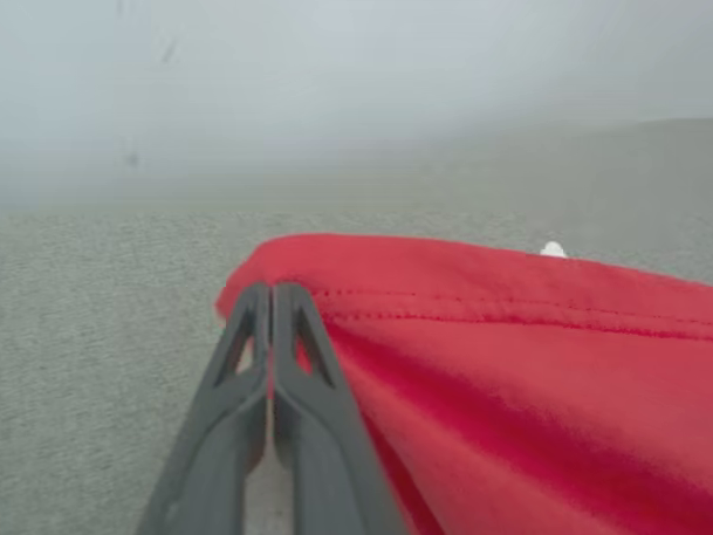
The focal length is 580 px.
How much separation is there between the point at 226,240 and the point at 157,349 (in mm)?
71

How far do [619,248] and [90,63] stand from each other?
335 millimetres

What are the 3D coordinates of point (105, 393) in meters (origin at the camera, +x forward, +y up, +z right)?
(0.194, -0.045, -0.088)

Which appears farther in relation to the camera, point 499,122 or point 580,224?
point 499,122

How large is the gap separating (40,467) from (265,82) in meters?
0.337

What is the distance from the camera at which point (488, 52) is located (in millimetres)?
534

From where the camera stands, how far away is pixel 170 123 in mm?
417

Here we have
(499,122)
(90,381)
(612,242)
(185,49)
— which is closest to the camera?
(90,381)

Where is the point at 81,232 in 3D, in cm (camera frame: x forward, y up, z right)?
(25.1, 1.6, -12.8)

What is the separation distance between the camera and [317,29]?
42.5 centimetres

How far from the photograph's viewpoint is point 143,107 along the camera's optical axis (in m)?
0.397

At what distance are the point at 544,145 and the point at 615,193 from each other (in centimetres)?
5.5

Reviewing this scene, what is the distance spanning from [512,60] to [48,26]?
0.409 metres

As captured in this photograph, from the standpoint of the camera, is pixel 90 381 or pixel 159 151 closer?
pixel 90 381

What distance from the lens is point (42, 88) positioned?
0.348 meters

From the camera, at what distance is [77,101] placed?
36.6cm

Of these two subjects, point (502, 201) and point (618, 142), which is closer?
point (502, 201)

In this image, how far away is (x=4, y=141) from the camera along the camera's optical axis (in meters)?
0.359

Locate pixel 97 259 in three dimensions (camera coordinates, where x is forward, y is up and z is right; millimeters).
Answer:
(239, 3, -114)

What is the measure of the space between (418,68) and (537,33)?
125 mm

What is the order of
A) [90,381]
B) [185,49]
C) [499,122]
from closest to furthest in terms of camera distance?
1. [90,381]
2. [185,49]
3. [499,122]

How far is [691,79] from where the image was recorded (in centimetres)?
73.0

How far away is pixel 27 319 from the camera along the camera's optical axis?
20.9 cm
